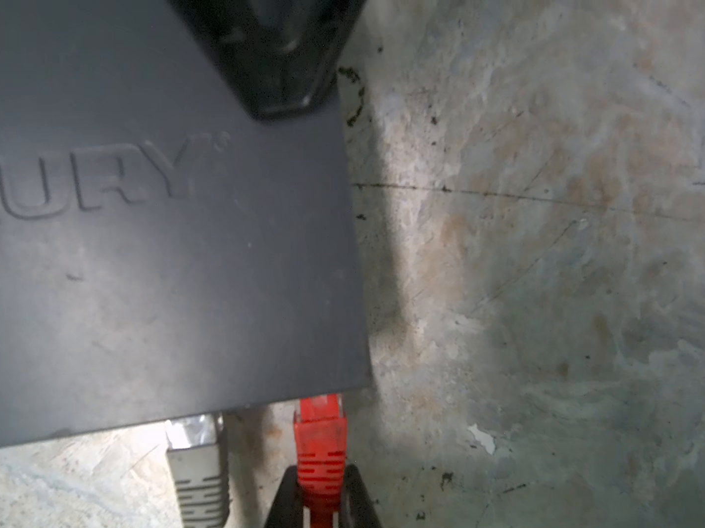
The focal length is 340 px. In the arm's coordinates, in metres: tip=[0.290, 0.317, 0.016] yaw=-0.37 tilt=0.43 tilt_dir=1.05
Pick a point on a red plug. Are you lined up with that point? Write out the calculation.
Red plug: pixel (321, 421)
Where the gripper would land: (313, 464)
Offset right in the image ≈ 0.001 m
Offset up in the image ≈ 0.020 m
Image right, in the arm's axes = (cos(yaw), sin(yaw)) = (cos(-0.37), sin(-0.37)) = (0.932, -0.362)
Image up, in the arm's axes = (-sin(yaw), cos(yaw)) = (0.362, 0.932)
Move = offset right × image right + offset up × image up = 0.001 × (0.932, -0.362) + 0.020 × (0.362, 0.932) = (0.008, 0.018) m
Goal = tip + move = (0.290, 0.317) + (0.008, 0.018) = (0.298, 0.335) m
Distance to move = √(0.008² + 0.018²) = 0.01970 m
Lined up (within 0.02 m)? 0.01970 < 0.02, so yes
